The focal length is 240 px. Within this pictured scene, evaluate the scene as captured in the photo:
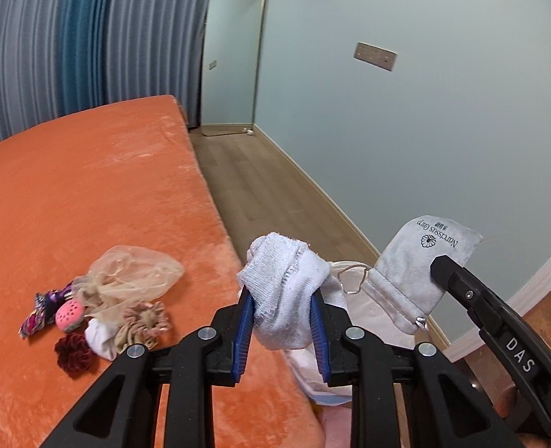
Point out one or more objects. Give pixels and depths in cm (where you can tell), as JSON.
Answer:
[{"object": "orange bed", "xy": [83, 189], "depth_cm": 52.9}, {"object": "dark red scrunchie", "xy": [73, 356]}, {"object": "pale wall", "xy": [417, 134], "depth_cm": 81.5}, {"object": "white sock", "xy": [283, 284], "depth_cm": 10.5}, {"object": "beige net bag", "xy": [130, 276]}, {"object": "grey drawstring pouch", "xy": [413, 268], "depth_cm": 16.3}]

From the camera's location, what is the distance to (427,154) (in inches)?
31.50

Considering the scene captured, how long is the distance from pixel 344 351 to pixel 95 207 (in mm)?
644

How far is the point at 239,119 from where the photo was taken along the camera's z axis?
207.5 cm

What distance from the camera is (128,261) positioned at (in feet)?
1.241

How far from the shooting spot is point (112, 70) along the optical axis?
48.23 inches

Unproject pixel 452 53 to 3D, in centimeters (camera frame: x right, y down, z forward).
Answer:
(65.3, -63.7, 53.8)

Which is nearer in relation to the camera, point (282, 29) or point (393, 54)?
point (393, 54)

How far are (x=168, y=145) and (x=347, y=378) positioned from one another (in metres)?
0.860

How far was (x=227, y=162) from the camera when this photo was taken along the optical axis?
5.439 feet

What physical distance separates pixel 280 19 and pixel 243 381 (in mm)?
2087

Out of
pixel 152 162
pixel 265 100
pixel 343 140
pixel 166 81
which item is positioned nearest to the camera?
pixel 152 162

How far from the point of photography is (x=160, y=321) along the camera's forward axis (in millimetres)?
309

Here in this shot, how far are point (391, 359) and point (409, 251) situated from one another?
0.128 metres

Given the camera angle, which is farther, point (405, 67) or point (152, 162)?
point (405, 67)

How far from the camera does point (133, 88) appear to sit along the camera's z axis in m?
1.435

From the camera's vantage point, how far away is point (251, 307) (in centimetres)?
10.1

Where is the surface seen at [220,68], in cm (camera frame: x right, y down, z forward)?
(-46.7, -130.3, 168.6)
